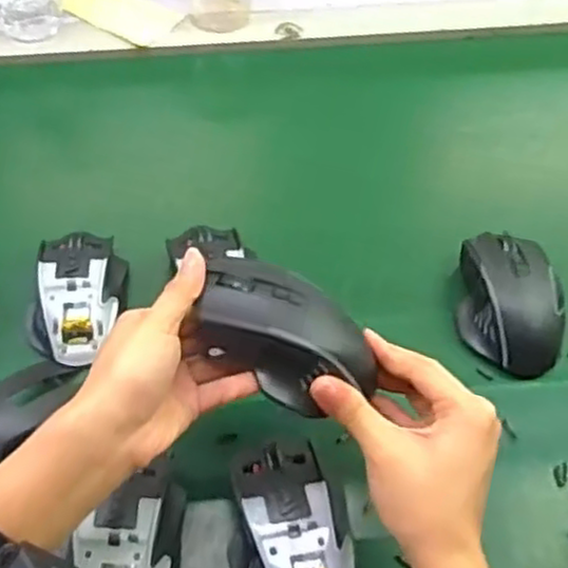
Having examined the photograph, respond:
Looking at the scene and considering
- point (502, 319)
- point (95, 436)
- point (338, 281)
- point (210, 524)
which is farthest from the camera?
point (338, 281)

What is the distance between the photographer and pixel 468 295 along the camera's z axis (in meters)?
0.604

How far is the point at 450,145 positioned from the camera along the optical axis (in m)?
0.762

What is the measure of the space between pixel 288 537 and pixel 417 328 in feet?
0.707

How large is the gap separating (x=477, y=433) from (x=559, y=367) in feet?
0.661

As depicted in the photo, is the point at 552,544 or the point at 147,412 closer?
the point at 147,412

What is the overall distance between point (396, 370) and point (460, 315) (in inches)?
6.57

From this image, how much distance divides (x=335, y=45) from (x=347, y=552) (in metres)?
0.533

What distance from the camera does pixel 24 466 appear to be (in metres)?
0.358

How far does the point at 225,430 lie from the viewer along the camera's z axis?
51.5cm

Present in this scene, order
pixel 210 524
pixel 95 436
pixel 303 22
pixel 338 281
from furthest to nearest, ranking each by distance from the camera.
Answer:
pixel 303 22 > pixel 338 281 > pixel 210 524 > pixel 95 436

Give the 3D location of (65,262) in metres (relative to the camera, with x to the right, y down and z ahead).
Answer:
(-0.167, -0.016, 0.556)

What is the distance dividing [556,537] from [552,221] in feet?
0.920

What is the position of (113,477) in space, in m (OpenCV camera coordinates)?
(-0.087, 0.099, 0.371)

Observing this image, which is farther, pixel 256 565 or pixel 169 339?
pixel 256 565

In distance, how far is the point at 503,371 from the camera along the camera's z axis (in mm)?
566

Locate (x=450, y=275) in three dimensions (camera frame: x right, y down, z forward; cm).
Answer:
(13.0, -0.7, 62.7)

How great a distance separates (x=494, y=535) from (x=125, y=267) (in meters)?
0.316

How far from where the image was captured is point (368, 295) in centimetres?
61.6

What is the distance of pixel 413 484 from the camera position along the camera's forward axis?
0.394m

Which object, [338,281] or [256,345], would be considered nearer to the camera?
[256,345]

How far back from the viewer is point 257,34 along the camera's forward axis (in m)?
0.774

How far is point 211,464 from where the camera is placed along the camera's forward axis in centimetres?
50.4
